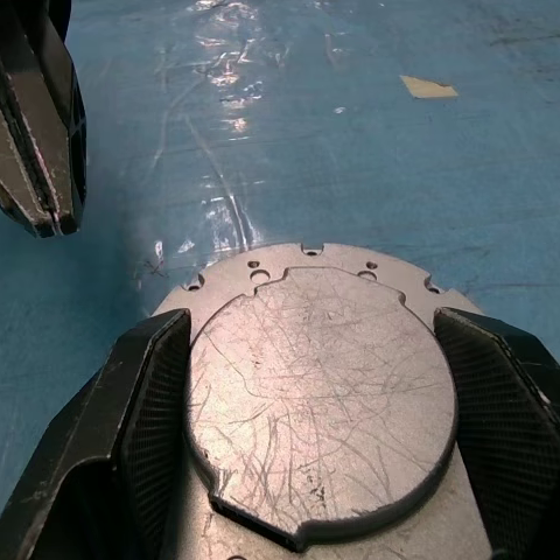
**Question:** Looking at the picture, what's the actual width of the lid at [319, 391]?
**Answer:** I'd say 51 mm.

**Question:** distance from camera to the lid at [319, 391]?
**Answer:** Maybe 86 mm.

